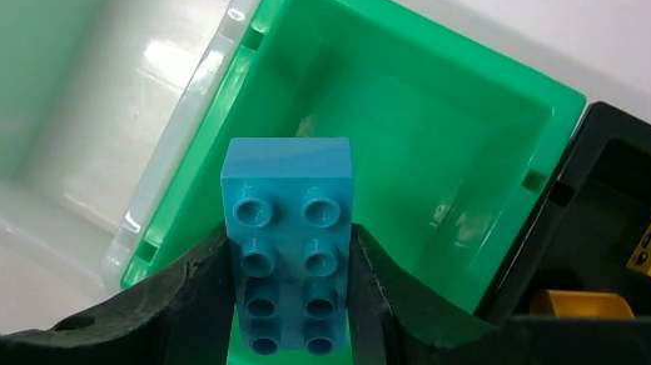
Q1. How wide do my fingers need to spread to hold the blue brick? No need to be exact.
A1. ~3 centimetres

Q2. Looking at this photo, what's the depth of the blue brick? No need to be exact.
A2. ~13 centimetres

